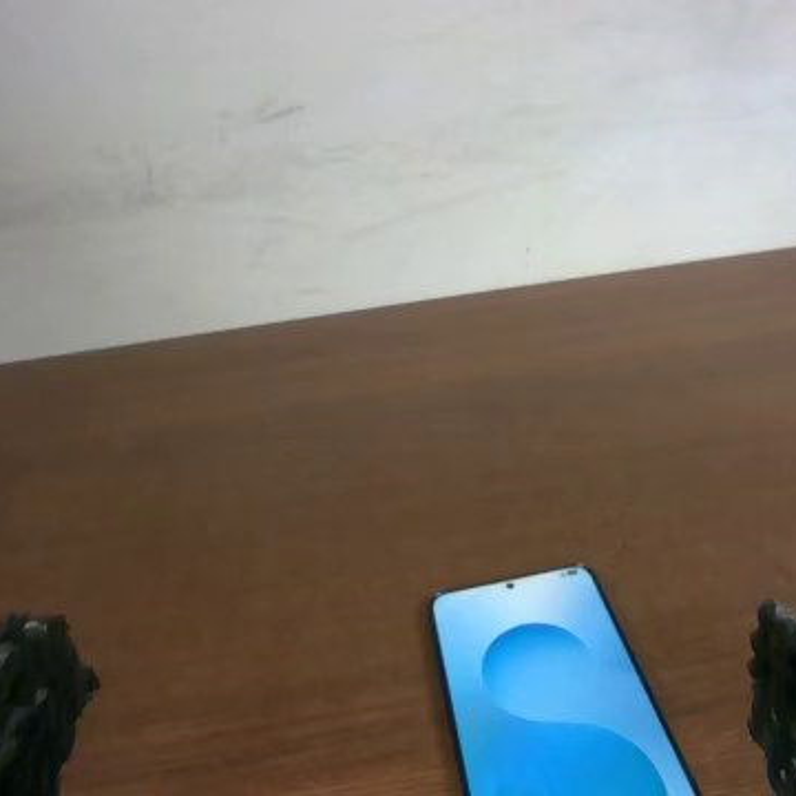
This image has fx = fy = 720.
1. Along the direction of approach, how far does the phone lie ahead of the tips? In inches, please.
4.6
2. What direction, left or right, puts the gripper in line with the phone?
right
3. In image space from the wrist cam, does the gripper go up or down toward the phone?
down
